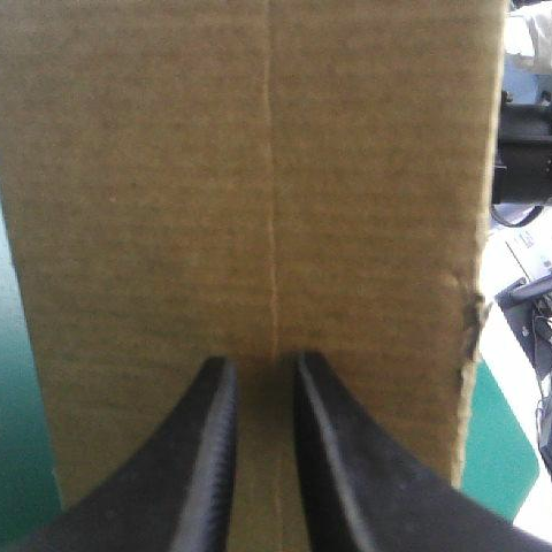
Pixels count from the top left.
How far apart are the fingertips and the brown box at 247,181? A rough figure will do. The gap is 2 inches.
